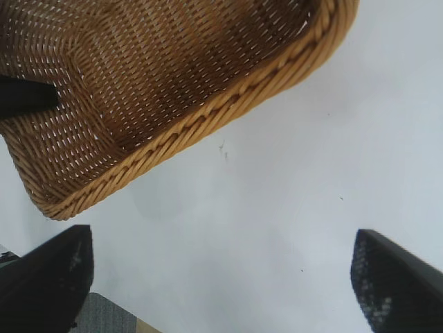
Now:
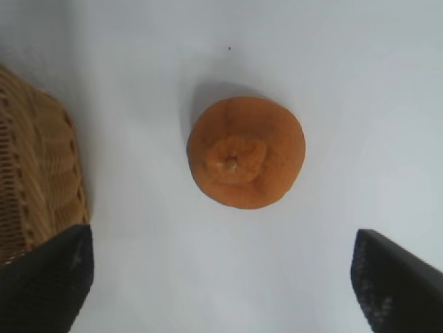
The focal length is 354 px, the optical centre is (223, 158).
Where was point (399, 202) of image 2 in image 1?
out of view
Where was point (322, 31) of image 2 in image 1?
out of view
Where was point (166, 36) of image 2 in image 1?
out of view
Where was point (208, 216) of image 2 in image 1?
out of view
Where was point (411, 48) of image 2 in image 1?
out of view
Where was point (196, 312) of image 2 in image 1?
out of view
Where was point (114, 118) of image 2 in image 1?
[421, 78]
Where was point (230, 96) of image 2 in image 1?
out of view
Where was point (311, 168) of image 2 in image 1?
out of view
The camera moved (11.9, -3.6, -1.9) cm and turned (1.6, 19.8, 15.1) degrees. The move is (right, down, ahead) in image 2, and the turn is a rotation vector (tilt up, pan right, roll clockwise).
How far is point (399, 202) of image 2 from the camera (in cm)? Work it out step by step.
Match in image 1: out of view, so can't triangulate
Estimated depth ~ 26.9 cm
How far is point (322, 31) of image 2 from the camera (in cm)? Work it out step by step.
Match in image 1: out of view, so can't triangulate
Estimated depth ~ 26.3 cm
